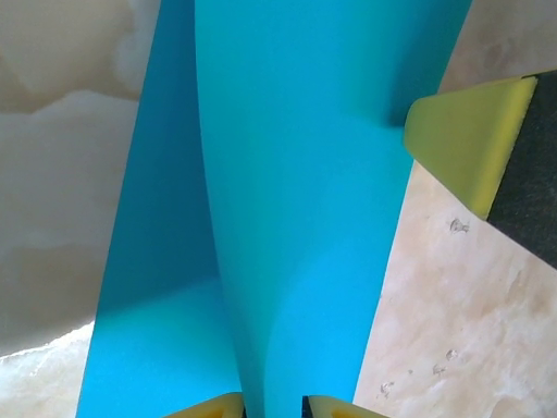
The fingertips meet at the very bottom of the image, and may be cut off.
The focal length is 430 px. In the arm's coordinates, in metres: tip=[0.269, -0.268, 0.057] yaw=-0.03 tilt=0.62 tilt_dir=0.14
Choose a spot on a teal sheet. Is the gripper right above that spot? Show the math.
Teal sheet: pixel (310, 77)
Spot straight below the gripper: (194, 331)
Error right in the image ≈ 0.037 m
Error up in the image ≈ 0.070 m
Image right, in the arm's axes = (cos(yaw), sin(yaw)) = (cos(-0.03), sin(-0.03)) = (1.000, -0.030)
Image up, in the arm's axes = (-sin(yaw), cos(yaw)) = (0.030, 1.000)
Move = error right × image right + error up × image up = 0.037 × (1.000, -0.030) + 0.070 × (0.030, 1.000) = (0.039, 0.069) m
New position = tip + move = (0.269, -0.268) + (0.039, 0.069) = (0.308, -0.199) m
Length of the move = √(0.039² + 0.069²) = 0.079 m
Lined up (within 0.02 m)? 0.079 ≥ 0.02, so no
